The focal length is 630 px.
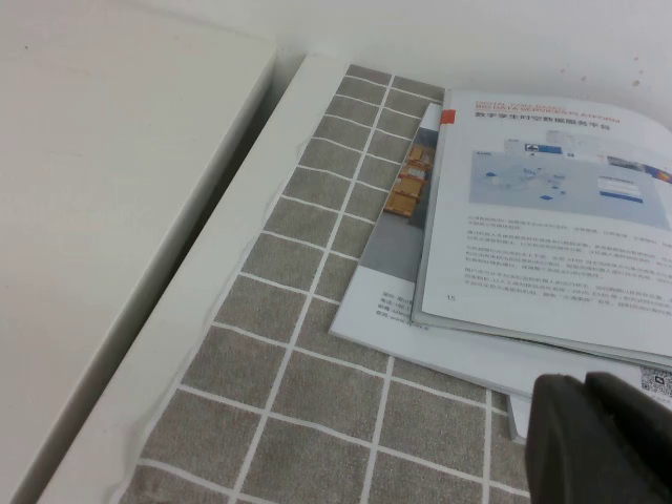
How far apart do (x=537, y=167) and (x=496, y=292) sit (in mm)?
144

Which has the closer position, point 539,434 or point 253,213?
point 539,434

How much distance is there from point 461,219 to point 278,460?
0.655 feet

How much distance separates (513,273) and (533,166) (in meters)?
0.12

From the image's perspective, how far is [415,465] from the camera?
26.8 cm

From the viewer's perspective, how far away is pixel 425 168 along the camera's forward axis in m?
0.45

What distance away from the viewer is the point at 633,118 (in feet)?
1.71

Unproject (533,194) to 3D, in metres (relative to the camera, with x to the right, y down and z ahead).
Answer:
(0.133, -0.043, 0.418)

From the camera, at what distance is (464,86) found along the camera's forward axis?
561mm

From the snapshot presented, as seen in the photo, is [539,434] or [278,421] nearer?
[539,434]

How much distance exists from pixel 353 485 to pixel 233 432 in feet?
0.18

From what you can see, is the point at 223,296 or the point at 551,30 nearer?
the point at 223,296

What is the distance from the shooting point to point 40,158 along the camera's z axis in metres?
0.39

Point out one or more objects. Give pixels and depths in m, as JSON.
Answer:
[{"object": "white ledge", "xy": [159, 264], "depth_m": 0.345}]

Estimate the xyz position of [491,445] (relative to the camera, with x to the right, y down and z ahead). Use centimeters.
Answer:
(7.1, 8.2, 28.3)

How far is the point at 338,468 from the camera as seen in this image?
261 millimetres

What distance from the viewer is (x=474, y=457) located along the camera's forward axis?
276 mm

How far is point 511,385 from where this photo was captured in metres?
0.30
